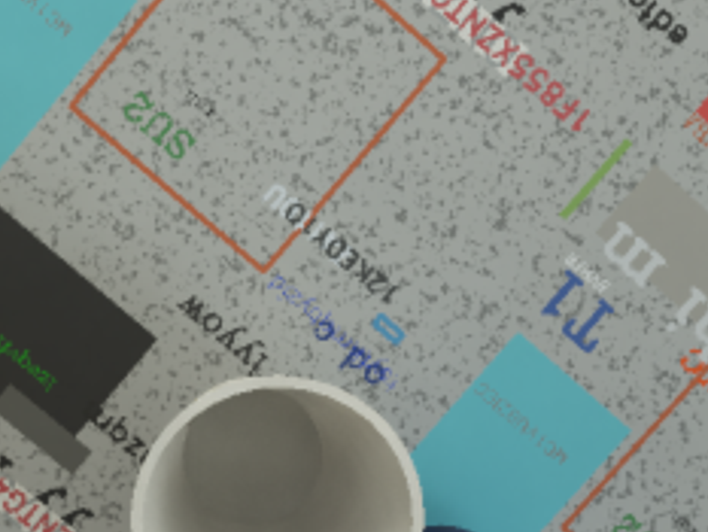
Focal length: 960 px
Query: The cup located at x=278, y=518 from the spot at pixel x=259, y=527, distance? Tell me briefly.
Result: Somewhere around 0.8 cm.
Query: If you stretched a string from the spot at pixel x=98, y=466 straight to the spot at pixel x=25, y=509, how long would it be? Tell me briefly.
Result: It comes to 3.1 cm.
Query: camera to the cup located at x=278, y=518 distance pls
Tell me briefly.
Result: Depth: 33.7 cm.
